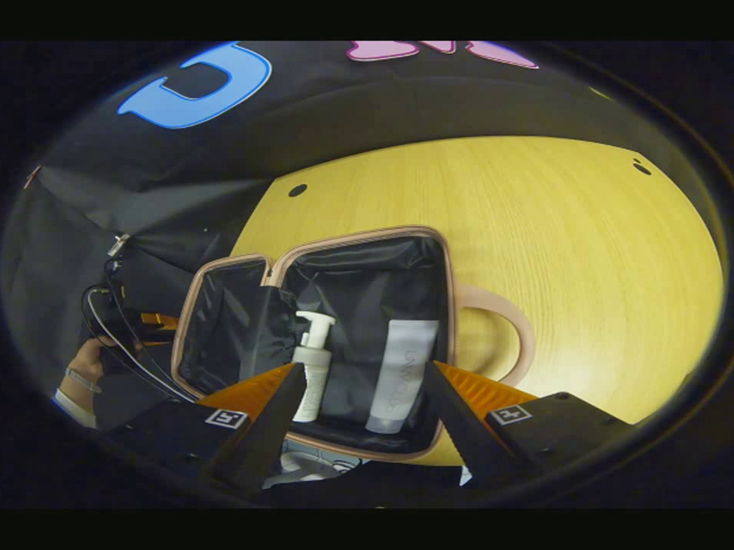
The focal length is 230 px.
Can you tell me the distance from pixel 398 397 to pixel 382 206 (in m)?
0.327

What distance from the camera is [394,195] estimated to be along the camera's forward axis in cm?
38.5

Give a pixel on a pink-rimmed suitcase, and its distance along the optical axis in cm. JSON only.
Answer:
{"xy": [445, 306], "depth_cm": 21.2}

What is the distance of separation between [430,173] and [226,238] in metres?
0.624

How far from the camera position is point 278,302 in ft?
0.955

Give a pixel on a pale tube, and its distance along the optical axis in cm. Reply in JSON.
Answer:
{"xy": [397, 378], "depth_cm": 22.3}

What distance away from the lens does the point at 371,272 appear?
1.046 feet

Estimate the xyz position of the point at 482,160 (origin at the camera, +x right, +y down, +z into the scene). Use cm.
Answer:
(23.0, -26.6, 35.3)

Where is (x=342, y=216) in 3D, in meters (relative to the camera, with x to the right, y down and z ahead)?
(-0.042, -0.120, 0.405)

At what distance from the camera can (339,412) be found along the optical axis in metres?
0.241

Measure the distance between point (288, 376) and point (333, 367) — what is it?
16.7cm

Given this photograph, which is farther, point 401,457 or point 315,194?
point 315,194

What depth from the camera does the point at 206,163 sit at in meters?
0.381

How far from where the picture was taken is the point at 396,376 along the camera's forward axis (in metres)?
0.224

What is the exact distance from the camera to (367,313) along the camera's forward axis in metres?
0.294

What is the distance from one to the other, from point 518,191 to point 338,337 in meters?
0.390

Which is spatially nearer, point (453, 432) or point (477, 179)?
point (453, 432)

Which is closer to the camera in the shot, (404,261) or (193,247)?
(404,261)

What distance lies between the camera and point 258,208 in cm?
57.0

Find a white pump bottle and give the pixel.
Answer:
(310, 370)

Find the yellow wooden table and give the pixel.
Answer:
[554, 245]
